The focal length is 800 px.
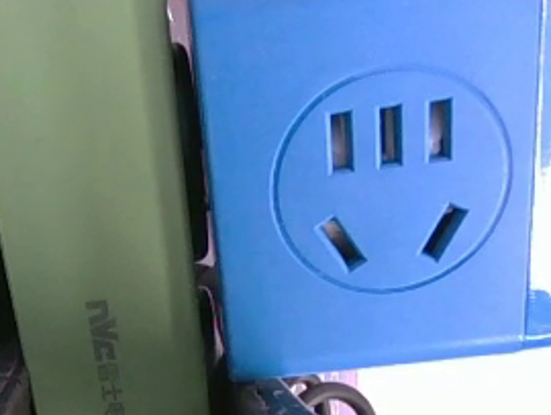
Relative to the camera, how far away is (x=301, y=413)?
4.23 inches

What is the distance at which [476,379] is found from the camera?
706mm

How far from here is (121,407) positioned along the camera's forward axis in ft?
0.399

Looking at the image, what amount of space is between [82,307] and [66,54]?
3.7 centimetres

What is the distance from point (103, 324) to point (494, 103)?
62 millimetres

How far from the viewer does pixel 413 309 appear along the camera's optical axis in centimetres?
11.7

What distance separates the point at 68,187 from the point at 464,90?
0.177 feet

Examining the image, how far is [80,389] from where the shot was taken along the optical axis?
120 millimetres

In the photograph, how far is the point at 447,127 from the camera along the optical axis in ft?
0.361

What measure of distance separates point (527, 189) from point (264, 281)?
1.47 inches

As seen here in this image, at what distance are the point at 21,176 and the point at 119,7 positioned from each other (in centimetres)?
2.7

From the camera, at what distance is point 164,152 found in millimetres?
110

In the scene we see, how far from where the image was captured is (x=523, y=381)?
699 millimetres

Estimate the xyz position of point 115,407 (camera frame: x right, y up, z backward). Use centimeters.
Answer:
(-2.5, -3.1, -12.1)

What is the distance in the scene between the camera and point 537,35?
108mm

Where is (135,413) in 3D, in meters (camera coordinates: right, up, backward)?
(-0.022, -0.033, -0.122)

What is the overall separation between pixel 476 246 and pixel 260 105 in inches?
1.44

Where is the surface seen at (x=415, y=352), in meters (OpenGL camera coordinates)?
(0.020, -0.021, -0.120)
